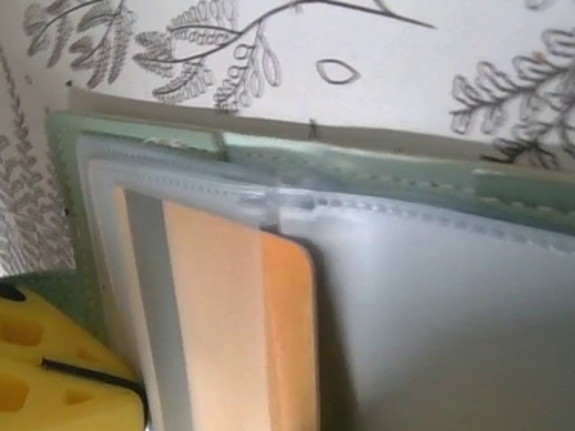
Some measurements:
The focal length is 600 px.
From the look of it, the point at 158,243 is 11 centimeters from the camera.
The image puts the point at 155,154 at a depth of 11 centimeters.
Comparing the point at 49,413 with the point at 290,39, the nearer to the camera is the point at 290,39.
The estimated depth of the point at 193,129 from the camera is 10 centimeters.
The camera is separated from the point at 431,148 by 7 centimeters.
In camera coordinates, the point at 304,71 has a depth of 8 centimeters.
